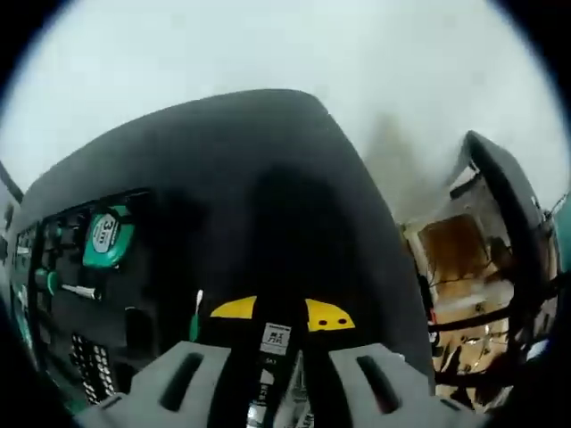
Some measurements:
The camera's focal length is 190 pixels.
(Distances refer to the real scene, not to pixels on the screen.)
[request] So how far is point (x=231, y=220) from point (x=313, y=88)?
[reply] 319 millimetres
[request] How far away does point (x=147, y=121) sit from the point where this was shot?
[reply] 224 millimetres
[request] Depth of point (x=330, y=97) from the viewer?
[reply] 327 millimetres
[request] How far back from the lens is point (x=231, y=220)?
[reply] 132 millimetres
